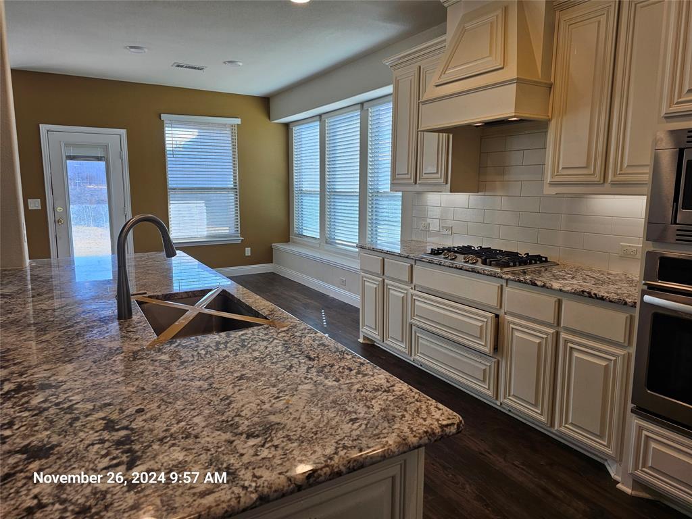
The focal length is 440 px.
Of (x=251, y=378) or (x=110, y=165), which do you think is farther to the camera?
(x=110, y=165)

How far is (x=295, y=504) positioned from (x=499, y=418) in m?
2.23

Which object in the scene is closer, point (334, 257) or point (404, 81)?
point (404, 81)

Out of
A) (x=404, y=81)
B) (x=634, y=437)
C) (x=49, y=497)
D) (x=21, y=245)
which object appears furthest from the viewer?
(x=404, y=81)

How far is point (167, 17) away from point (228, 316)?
3.02 metres

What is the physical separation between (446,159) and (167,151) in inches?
173

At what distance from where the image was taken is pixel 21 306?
1.77m

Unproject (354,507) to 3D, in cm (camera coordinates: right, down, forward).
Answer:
(2, 49, 88)

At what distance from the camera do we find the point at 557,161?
257cm

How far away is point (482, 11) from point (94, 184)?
16.8 ft

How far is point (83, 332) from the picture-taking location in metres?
1.46

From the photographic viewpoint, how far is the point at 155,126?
19.9 feet

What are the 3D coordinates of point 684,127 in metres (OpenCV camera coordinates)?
(1.31, -0.51, 1.72)

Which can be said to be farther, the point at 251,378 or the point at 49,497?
the point at 251,378

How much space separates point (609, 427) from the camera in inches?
83.8

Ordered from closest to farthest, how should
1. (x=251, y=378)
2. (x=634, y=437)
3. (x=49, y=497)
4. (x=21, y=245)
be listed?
(x=49, y=497) → (x=251, y=378) → (x=634, y=437) → (x=21, y=245)

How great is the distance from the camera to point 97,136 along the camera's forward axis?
224 inches

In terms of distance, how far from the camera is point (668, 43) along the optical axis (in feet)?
5.83

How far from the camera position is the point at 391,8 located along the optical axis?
3.39 metres

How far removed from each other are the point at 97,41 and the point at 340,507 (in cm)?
474

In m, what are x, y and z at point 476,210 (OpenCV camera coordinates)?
(1.04, -0.39, 3.56)

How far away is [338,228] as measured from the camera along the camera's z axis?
5.93 m

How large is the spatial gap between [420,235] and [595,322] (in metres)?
2.14
